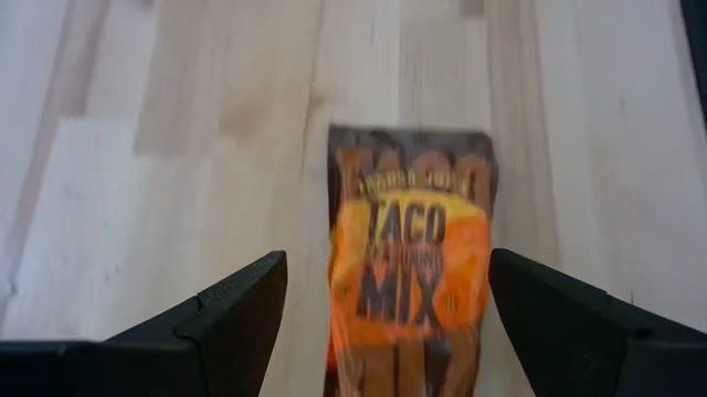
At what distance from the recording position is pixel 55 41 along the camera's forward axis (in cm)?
19.9

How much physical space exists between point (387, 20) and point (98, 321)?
204mm

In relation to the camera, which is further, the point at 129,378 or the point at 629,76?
the point at 629,76

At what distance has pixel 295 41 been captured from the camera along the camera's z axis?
189mm

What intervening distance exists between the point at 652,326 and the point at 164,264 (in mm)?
175

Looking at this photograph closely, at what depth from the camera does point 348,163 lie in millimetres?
167

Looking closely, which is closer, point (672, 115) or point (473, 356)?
point (473, 356)

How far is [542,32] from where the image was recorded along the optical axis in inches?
7.17

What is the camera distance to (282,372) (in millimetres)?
151

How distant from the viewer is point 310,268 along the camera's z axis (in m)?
0.161

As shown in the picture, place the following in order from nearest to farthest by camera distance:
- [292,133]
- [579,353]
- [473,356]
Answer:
[579,353] < [473,356] < [292,133]

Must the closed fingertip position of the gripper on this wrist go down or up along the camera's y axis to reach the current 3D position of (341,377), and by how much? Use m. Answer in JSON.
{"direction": "down", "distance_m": 0.041}

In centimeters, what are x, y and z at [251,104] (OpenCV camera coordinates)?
(-5.4, -5.0, 18.2)

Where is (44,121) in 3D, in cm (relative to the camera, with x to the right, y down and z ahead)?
(-16.5, -4.3, 18.7)

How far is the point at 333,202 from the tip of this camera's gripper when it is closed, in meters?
0.060

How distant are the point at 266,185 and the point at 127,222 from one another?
7.0cm

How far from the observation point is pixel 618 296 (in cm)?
15.0

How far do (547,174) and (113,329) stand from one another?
0.689ft

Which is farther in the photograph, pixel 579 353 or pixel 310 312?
pixel 310 312

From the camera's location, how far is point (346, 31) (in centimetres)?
18.9

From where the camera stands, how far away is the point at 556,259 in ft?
0.509

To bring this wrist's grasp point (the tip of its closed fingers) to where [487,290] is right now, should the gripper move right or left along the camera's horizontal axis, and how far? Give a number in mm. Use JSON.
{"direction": "right", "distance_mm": 42}

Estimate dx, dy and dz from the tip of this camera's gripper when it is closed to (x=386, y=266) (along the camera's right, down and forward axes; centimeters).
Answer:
(0.2, 0.7, 3.3)

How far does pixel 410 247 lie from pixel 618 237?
0.094m

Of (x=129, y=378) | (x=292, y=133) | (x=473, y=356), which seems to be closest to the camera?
(x=129, y=378)

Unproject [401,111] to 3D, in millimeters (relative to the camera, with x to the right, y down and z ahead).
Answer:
(22, -44, 176)

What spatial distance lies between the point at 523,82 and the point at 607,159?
0.175ft
